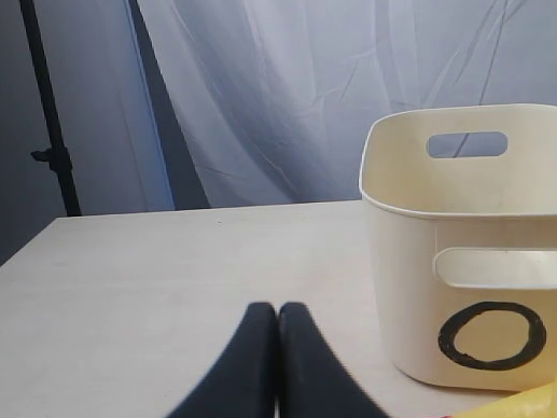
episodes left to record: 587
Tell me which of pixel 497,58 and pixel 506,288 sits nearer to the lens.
pixel 506,288

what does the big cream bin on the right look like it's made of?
It looks like smooth molded plastic.

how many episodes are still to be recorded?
587 episodes

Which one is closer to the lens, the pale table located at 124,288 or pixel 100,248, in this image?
the pale table located at 124,288

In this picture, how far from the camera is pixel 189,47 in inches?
approximately 37 inches

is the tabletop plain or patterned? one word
Plain

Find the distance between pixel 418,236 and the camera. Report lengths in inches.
approximately 13 inches

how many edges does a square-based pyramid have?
8 edges

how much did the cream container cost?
Can't tell the price from a photo.

